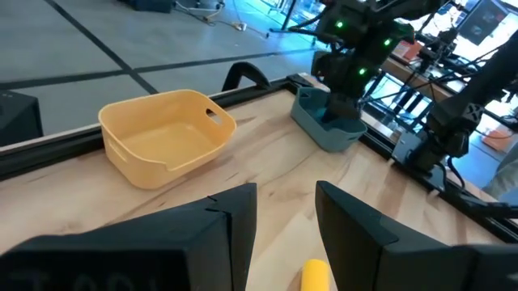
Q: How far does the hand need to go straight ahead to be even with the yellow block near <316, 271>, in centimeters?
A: 12.0 centimeters.
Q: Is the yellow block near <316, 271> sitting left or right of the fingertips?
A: Right.
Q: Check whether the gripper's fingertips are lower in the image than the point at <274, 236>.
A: No.
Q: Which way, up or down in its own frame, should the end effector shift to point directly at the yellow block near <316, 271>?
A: Down.
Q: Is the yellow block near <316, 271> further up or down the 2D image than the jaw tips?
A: Down.
